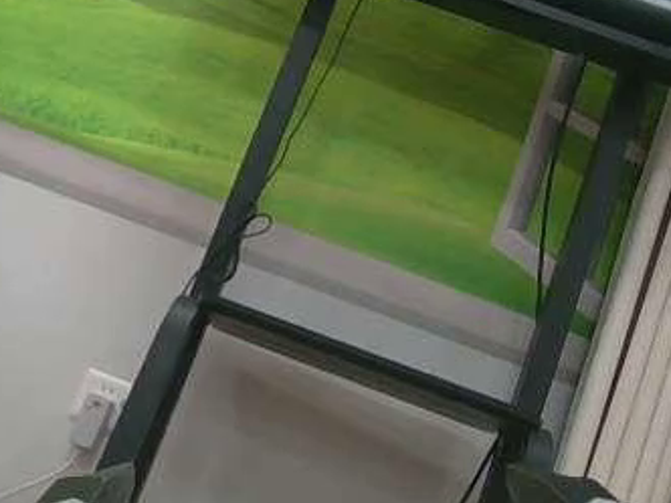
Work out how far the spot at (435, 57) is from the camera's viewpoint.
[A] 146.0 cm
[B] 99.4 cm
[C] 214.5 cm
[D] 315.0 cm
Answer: [A] 146.0 cm
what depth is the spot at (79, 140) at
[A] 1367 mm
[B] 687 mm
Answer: [A] 1367 mm
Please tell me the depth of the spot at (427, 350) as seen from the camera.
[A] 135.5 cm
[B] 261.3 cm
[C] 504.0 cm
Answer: [A] 135.5 cm
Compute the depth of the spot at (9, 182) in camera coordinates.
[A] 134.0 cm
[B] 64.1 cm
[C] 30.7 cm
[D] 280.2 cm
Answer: [A] 134.0 cm
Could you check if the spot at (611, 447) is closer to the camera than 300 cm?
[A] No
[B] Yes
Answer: [B] Yes
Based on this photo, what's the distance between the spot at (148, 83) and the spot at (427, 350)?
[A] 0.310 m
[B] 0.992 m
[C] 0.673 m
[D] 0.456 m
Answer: [C] 0.673 m
